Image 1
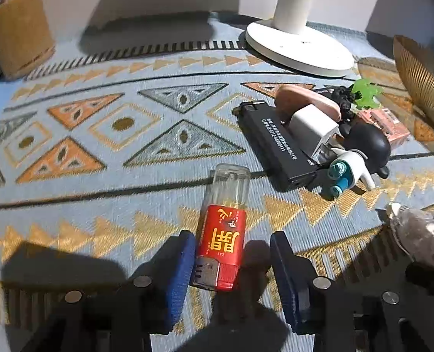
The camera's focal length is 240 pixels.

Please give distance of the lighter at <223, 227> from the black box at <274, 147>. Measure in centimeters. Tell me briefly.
About 6.8 centimeters.

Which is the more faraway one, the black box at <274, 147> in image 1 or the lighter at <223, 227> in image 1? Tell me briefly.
That would be the black box.

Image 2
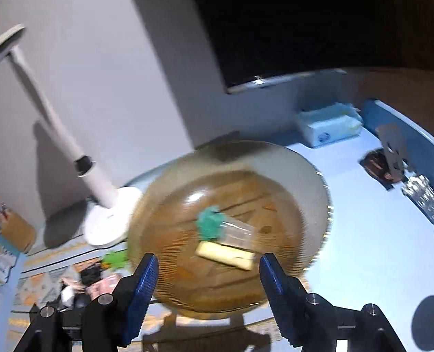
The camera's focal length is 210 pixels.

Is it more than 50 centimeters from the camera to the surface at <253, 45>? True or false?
False.

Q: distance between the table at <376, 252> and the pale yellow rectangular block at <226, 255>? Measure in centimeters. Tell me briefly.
Roughly 21.4 centimeters.

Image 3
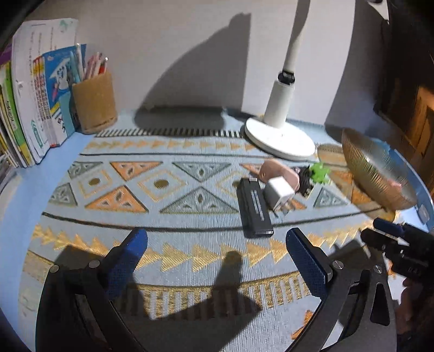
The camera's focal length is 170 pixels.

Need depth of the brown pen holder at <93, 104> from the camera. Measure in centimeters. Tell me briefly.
Approximately 23.8 centimeters.

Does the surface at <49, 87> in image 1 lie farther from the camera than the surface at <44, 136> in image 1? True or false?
True.

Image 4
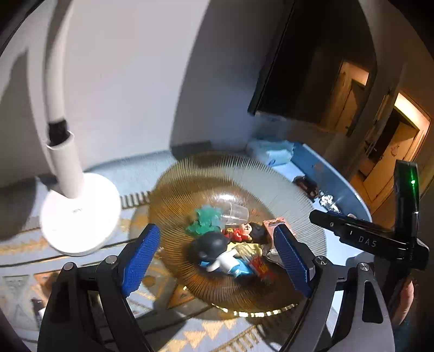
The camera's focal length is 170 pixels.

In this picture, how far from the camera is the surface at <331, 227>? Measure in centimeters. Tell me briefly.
About 15.4 centimeters from the camera.

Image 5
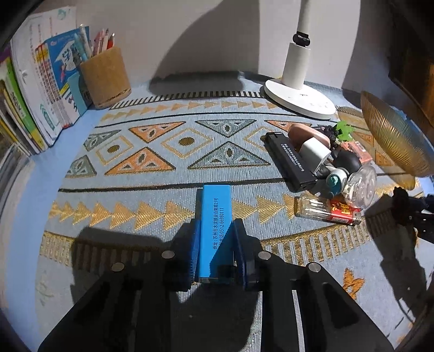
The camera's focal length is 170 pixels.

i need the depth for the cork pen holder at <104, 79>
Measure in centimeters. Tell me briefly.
Somewhere near 22.4 centimeters.

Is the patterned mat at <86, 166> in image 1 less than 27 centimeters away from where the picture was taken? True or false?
True.

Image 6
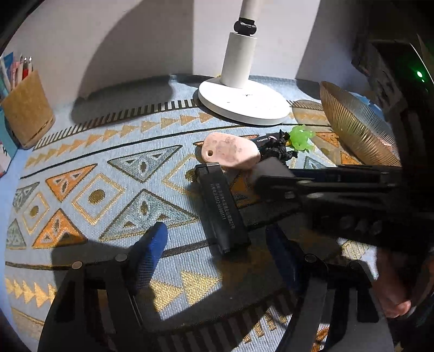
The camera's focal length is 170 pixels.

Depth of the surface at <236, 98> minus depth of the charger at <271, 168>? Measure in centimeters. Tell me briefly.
9.2 centimeters behind.

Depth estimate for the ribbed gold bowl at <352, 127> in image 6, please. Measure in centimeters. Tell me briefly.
Looks like 17.1 centimeters.

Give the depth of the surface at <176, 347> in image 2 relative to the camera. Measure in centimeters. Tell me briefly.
The depth is 19.1 centimeters.

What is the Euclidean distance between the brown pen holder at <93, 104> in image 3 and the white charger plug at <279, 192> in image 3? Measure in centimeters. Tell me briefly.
approx 35.7 centimeters

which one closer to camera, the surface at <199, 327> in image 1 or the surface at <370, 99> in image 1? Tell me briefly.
The surface at <199, 327> in image 1 is closest.

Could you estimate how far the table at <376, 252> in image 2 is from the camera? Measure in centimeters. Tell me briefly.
Close to 21.3 centimeters.

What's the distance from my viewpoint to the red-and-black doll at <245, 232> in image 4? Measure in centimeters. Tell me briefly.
Around 24.3 centimeters.

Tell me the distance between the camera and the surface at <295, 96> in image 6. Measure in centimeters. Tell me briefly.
32.2 centimeters from the camera.

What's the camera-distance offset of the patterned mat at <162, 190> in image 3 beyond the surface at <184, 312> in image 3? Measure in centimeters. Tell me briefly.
My estimate is 9.2 centimeters.

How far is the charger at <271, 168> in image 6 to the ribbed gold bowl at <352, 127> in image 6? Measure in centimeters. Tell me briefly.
About 17.0 centimeters apart.

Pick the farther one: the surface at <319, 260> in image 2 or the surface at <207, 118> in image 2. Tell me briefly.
The surface at <207, 118> in image 2, it's more distant.

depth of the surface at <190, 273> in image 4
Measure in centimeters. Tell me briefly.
Roughly 17.9 centimeters from the viewpoint.

